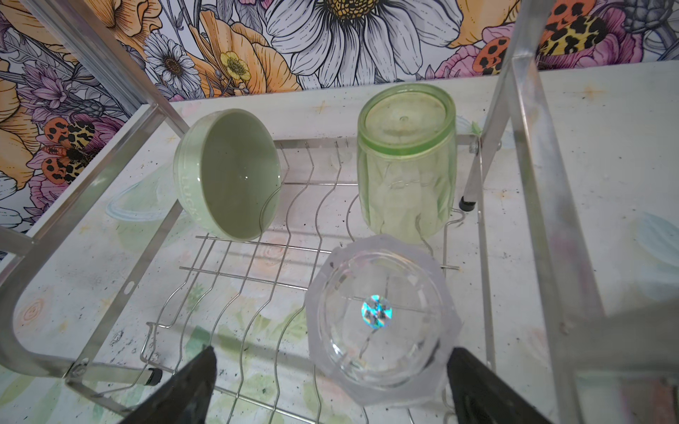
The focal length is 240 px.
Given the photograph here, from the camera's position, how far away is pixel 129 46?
21.22 inches

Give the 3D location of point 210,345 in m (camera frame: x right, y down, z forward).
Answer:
(-0.135, 0.124, 0.262)

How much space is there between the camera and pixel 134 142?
22.3cm

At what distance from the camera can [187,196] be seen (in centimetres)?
19.4

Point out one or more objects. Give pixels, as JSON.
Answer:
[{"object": "upside-down clear glass", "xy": [378, 315]}]

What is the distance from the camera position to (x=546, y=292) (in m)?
0.09

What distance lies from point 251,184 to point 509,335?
280 mm

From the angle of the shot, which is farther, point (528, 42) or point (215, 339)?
point (215, 339)

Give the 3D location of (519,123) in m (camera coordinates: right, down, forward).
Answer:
(0.097, -0.049, 0.123)

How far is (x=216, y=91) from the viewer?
57.5cm

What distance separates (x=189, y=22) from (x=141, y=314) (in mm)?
496

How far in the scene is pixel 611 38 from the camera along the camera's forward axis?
32.5 centimetres

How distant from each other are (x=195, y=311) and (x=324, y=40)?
0.45m

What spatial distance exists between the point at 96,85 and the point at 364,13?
26.31 inches

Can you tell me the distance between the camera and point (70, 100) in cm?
54.8

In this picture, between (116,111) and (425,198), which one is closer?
(425,198)

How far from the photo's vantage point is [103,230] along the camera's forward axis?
40.6 centimetres

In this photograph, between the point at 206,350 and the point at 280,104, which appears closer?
the point at 206,350
